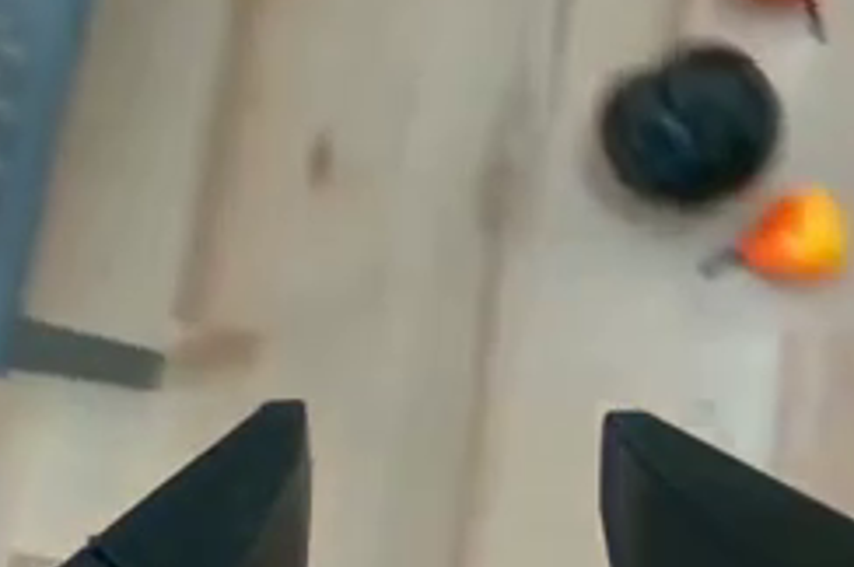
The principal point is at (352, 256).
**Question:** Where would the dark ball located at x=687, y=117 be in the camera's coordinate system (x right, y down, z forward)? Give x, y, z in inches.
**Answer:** (4.1, -1.7, 13.9)

